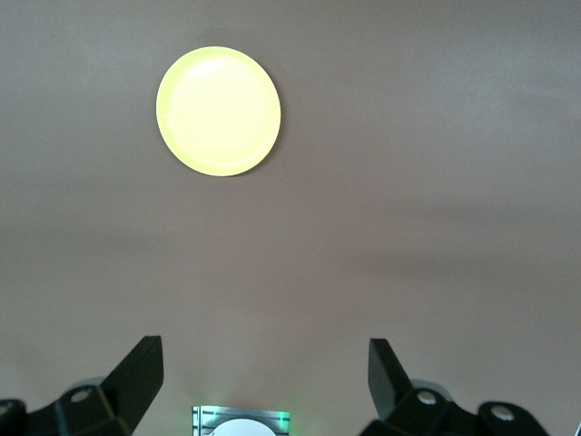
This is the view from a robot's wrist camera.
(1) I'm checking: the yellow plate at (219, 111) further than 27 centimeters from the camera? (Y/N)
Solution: Y
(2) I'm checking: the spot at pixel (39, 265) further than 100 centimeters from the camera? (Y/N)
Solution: N
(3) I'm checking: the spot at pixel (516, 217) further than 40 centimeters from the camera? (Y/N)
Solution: Y
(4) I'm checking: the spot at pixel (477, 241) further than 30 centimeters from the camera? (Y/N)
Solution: Y
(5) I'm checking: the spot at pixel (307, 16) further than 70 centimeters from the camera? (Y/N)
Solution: N
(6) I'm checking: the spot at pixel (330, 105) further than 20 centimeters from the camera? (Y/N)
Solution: Y
